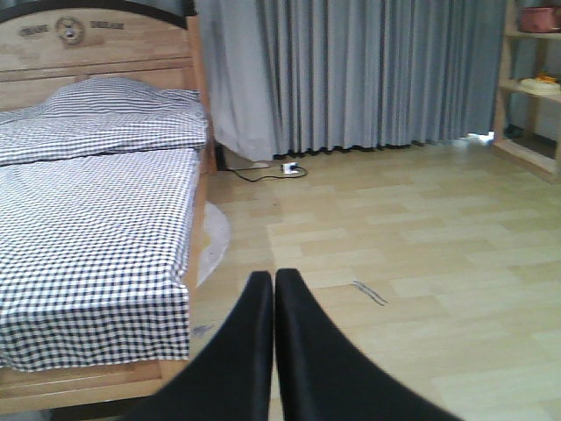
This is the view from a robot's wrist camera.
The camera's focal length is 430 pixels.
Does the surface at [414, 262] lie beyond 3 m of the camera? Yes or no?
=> No.
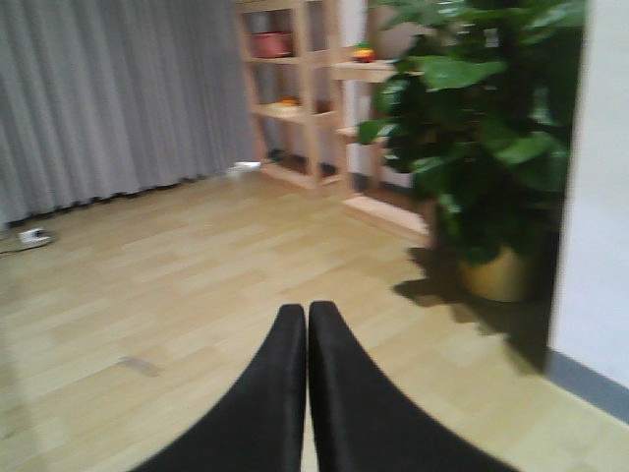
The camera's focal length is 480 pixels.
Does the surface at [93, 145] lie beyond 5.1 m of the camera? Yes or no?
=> No.
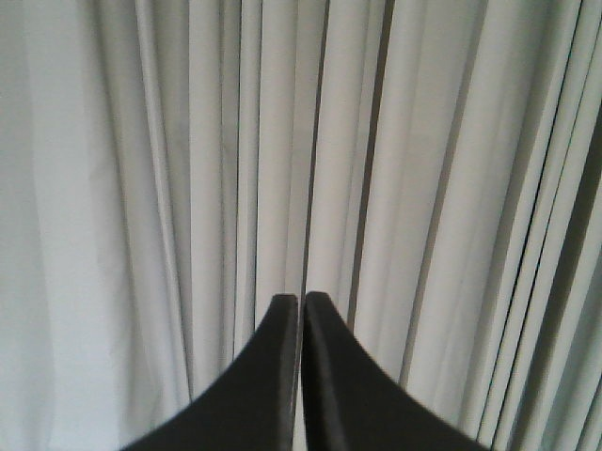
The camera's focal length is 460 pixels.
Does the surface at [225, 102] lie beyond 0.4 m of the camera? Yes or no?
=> Yes.
